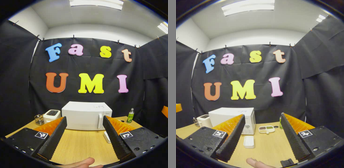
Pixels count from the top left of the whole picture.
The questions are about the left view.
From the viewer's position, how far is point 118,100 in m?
0.909

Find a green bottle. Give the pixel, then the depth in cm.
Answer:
(130, 115), 58.1 cm

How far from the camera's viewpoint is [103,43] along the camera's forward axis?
100.1 cm

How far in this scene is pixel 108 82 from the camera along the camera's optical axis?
3.123ft

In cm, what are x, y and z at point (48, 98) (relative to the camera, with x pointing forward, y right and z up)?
(86.7, -46.3, -20.7)

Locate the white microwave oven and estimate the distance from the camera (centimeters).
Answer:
(87,115), 51.1 centimeters

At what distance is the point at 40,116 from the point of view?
55.6cm

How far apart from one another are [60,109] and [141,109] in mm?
1219

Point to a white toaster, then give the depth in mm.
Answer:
[51,116], 513 mm

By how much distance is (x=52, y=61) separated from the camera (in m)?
0.924

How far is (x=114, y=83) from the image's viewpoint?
937 mm

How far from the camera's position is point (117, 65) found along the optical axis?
0.958m

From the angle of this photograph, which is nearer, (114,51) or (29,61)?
(29,61)

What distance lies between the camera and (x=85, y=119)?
51.1cm

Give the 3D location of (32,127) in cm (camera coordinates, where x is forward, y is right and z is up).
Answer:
(43.0, -46.5, -44.0)

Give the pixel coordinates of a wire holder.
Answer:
(39,119)

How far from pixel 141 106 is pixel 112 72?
2.525ft

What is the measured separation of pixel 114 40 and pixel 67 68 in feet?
3.347

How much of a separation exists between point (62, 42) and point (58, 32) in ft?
1.698

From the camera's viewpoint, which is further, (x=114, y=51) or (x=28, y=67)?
(x=114, y=51)

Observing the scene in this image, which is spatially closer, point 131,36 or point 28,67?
point 28,67
